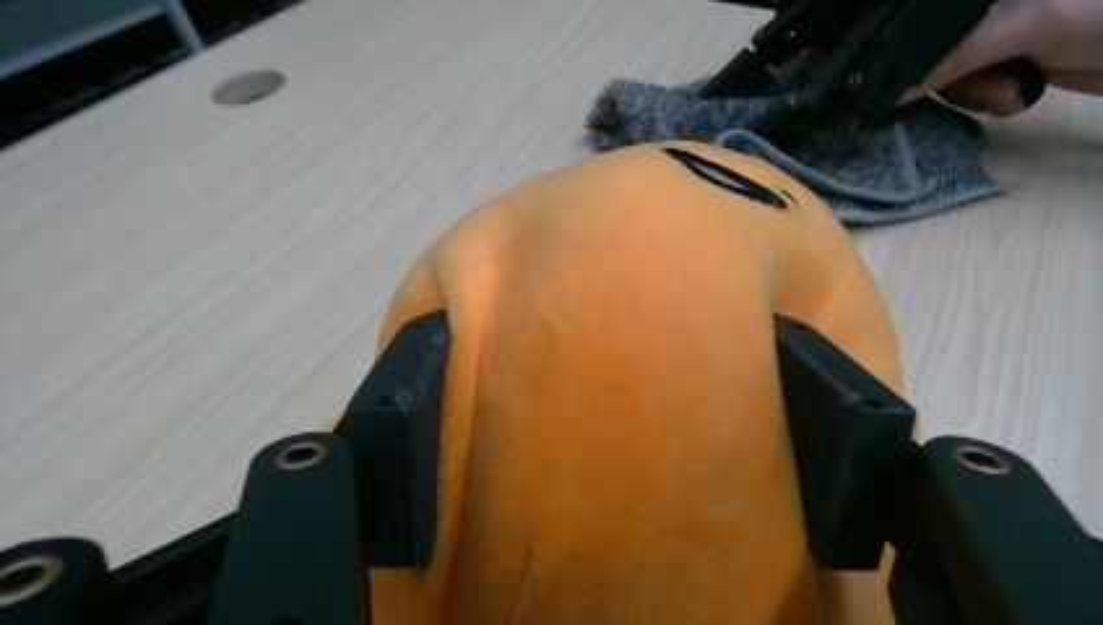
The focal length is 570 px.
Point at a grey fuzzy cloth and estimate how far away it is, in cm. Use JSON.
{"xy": [898, 170], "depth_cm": 26.1}
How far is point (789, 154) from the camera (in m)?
0.260
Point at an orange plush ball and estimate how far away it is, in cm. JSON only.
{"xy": [615, 279], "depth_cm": 8.6}
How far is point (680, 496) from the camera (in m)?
0.079
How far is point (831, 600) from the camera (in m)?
0.082
